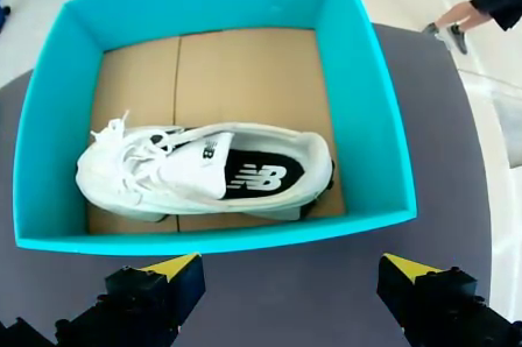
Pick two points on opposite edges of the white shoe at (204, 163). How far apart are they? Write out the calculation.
True size ≈ 7.2 cm
Endpoints: (203, 214), (206, 126)
Size in pixels = √((206 − 203)² + (214 − 126)²) = 88 px
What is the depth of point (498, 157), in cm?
138.2
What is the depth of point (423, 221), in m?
0.326
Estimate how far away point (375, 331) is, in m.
0.284
